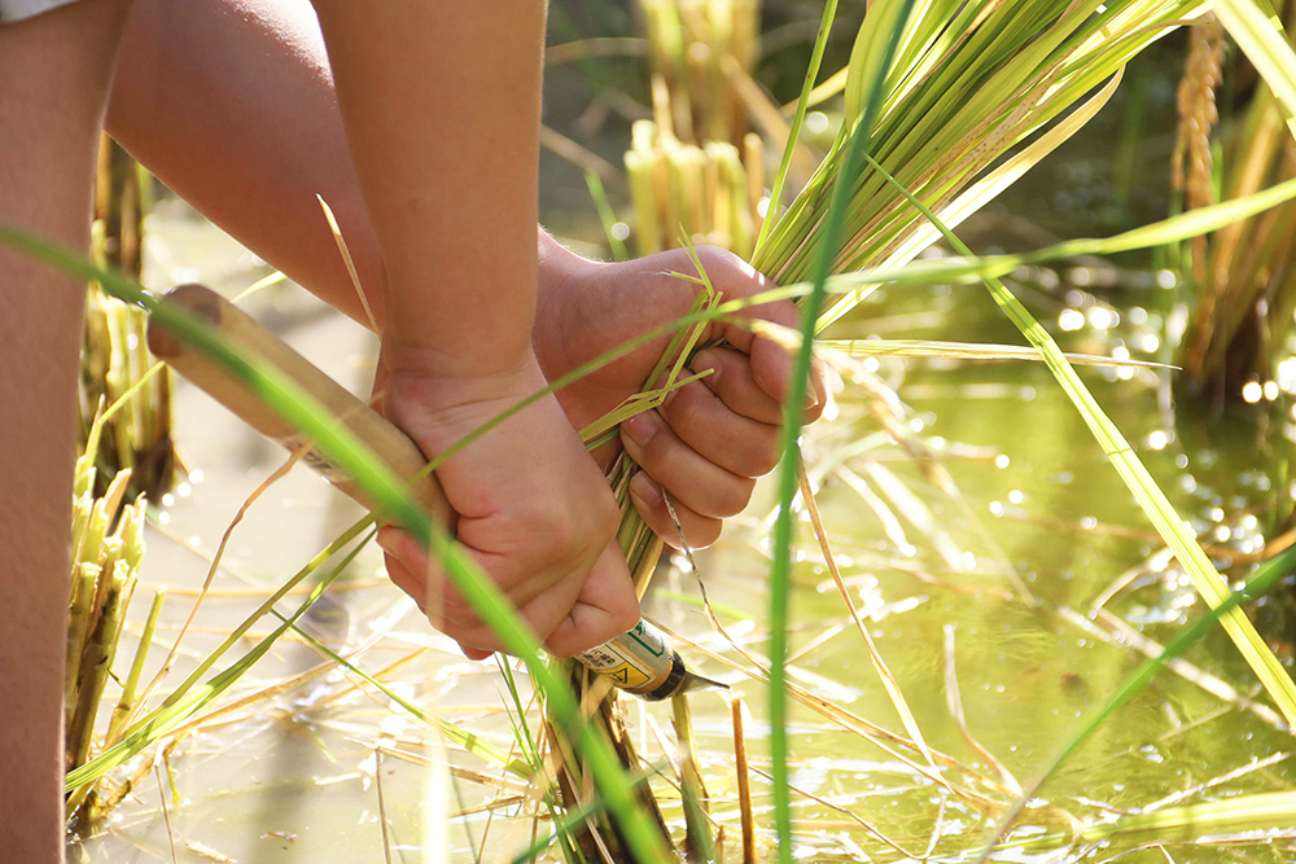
Does the wooden sickle handle measure wider than 11 millimeters across?
yes
How far is the bundle of rice stalks near (x=99, y=609) located from the wooden sickle handle near (x=305, y=380)?
198 millimeters
